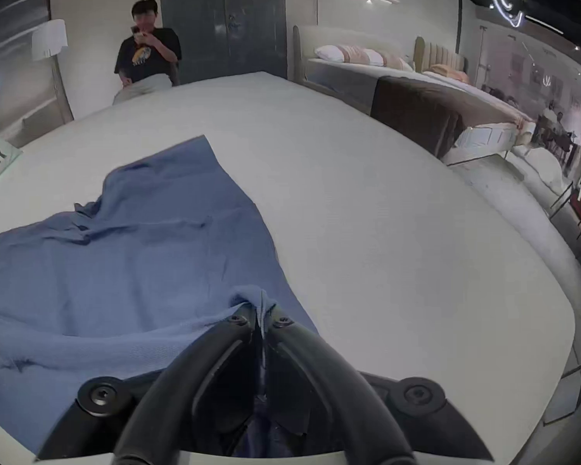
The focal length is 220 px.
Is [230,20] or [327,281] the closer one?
[327,281]

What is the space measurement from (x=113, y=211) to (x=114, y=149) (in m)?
0.27

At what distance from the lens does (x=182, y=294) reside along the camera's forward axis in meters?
0.14

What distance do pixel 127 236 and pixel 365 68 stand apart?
85.62 inches

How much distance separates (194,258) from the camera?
0.548ft

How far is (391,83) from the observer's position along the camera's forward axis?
1.21m

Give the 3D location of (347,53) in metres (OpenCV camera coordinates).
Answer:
(0.713, -1.996, 1.907)

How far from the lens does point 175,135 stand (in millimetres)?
381

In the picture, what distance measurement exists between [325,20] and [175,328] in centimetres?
337.4

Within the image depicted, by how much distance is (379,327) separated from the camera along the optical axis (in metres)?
0.15

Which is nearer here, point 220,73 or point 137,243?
point 137,243

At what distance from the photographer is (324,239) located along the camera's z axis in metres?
0.21

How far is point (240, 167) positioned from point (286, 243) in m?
0.15

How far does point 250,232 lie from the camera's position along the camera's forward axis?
0.20m

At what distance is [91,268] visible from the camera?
0.521 feet

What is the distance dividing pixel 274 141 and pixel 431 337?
1.135ft

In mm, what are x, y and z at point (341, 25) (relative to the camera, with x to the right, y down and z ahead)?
(785, -2729, 2034)

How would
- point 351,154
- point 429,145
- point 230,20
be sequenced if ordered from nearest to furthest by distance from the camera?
point 351,154 < point 429,145 < point 230,20

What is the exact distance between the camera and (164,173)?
257 mm

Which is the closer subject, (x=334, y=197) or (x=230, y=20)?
(x=334, y=197)

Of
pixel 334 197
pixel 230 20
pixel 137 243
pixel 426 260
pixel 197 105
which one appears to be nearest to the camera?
pixel 137 243

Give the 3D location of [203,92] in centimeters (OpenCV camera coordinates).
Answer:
(-32.0, -52.8, 67.6)

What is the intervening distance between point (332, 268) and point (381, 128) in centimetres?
38.8
